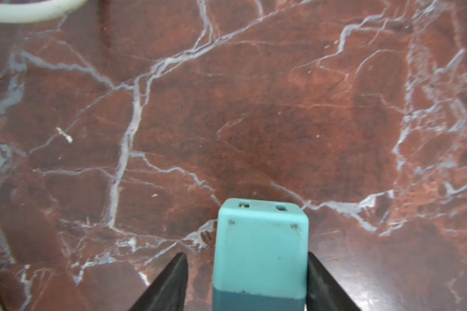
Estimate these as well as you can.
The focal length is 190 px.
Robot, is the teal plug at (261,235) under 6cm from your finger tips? yes
